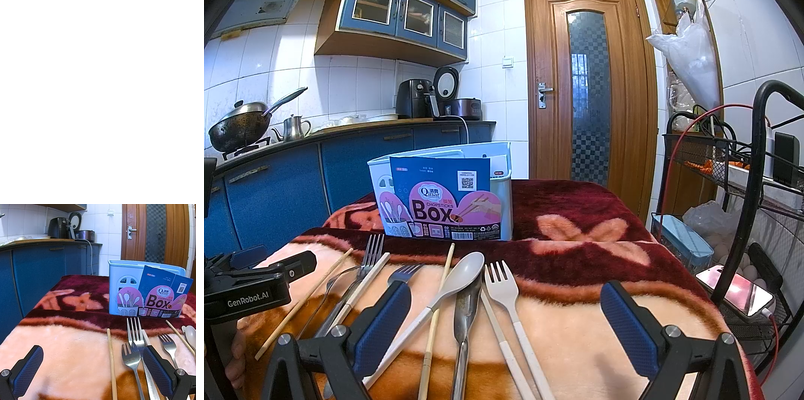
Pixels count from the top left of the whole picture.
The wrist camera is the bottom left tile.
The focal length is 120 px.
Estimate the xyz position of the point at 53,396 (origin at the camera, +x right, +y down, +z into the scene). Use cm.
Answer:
(-4.8, 10.1, 9.7)

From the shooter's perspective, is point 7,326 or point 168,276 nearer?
point 168,276

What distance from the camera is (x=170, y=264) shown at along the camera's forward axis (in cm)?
127.7

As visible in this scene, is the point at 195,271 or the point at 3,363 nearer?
the point at 3,363

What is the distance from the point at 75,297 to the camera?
12.97 inches

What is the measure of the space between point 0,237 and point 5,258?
593mm

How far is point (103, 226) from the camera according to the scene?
54.95 inches

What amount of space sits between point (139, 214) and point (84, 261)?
0.92 metres

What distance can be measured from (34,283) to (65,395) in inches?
27.79

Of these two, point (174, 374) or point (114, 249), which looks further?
point (114, 249)

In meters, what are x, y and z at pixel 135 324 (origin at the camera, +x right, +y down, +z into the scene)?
(0.065, 0.037, 0.202)

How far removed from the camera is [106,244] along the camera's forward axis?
4.879 ft

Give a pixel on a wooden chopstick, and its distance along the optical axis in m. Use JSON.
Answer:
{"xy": [112, 374], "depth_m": 0.128}

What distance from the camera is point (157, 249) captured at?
1271 millimetres

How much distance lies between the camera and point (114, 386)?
0.11 metres

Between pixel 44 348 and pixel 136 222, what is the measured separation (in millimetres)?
1582

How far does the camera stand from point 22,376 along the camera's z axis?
6.0 cm

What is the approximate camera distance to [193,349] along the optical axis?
0.500ft

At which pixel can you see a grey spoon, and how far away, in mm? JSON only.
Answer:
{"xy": [192, 336], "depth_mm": 172}
